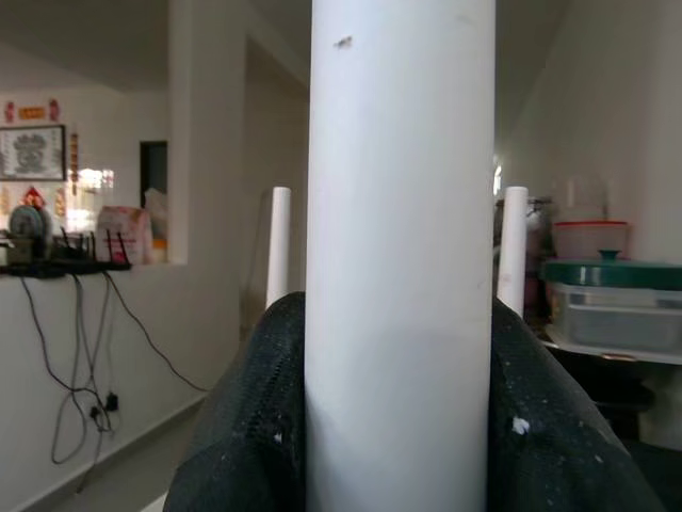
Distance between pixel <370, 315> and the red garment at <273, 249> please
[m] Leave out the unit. Red garment not visible.
